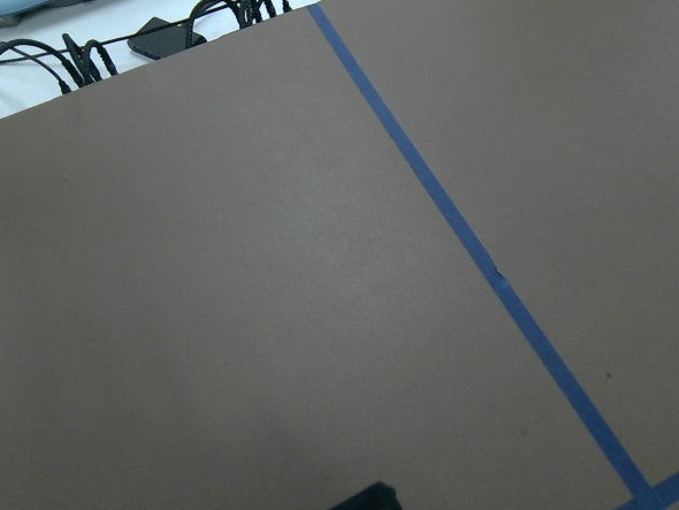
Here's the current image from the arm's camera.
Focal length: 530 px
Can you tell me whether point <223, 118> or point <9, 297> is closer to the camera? point <9, 297>
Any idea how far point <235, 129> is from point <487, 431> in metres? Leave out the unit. 0.250
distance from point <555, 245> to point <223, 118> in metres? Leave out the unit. 0.235
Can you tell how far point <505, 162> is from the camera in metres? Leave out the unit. 0.342
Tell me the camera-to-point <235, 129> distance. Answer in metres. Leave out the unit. 0.369
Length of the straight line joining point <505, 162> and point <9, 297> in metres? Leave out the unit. 0.315
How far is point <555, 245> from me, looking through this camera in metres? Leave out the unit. 0.312
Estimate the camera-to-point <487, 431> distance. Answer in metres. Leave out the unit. 0.266
